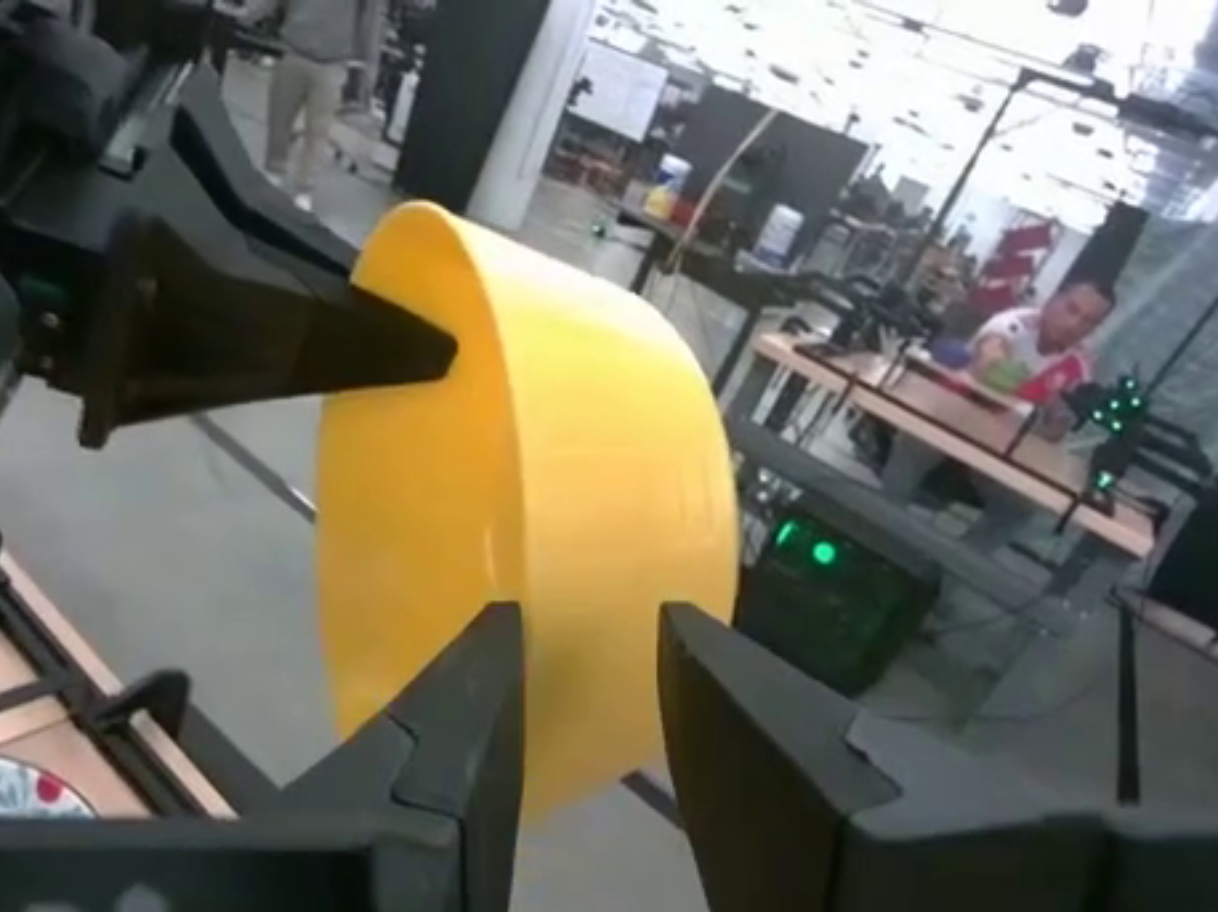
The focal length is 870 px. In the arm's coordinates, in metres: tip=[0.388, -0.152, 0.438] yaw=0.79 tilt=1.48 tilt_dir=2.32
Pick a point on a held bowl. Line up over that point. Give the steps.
Held bowl: pixel (546, 533)
Going straight down, the gripper lands at: (556, 694)
Gap right in the picture ≈ -0.009 m
Gap up in the picture ≈ 0.011 m
Picture right, in the arm's axes = (cos(yaw), sin(yaw)) = (cos(0.79), sin(0.79)) = (0.704, 0.710)
Picture up, in the arm's axes = (-sin(yaw), cos(yaw)) = (-0.710, 0.704)
Move = gap right × picture right + gap up × picture up = -0.009 × (0.704, 0.710) + 0.011 × (-0.710, 0.704) = (-0.014, 0.001) m
Goal = tip + move = (0.388, -0.152) + (-0.014, 0.001) = (0.374, -0.151) m
Length of the move = √((-0.014)² + 0.001²) = 0.014 m
Lined up before moving (within 0.02 m)? 0.014 < 0.02, so yes
